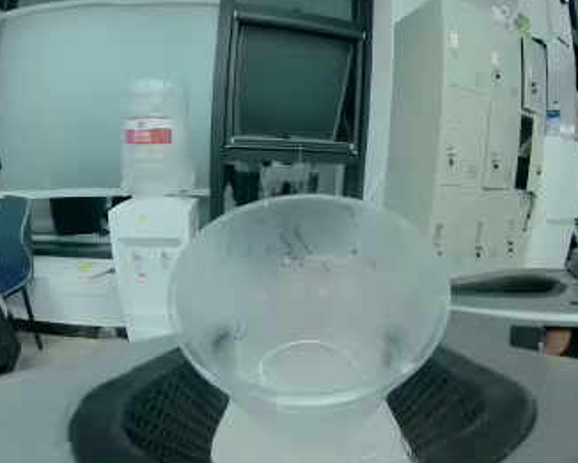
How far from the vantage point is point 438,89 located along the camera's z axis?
95.0 cm

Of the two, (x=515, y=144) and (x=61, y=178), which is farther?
(x=61, y=178)

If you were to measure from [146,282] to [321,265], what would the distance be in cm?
107.8

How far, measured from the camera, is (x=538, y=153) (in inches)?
43.75

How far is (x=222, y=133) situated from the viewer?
1423 mm

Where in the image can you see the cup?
(305, 297)

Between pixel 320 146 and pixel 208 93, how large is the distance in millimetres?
754

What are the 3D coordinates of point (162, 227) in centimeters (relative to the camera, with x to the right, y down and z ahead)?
(-45.4, -0.6, 92.0)

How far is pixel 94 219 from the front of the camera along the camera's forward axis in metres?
1.617

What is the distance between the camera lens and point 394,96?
1.275 metres

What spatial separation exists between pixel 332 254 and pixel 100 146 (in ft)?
5.880

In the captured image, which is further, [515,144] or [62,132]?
[62,132]

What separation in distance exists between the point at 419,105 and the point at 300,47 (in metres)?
0.926

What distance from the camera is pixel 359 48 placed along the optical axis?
1.452 m

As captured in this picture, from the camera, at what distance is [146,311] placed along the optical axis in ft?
3.345

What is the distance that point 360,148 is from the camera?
5.345 ft

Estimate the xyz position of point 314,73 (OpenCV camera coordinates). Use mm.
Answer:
(165, -1061, 1601)
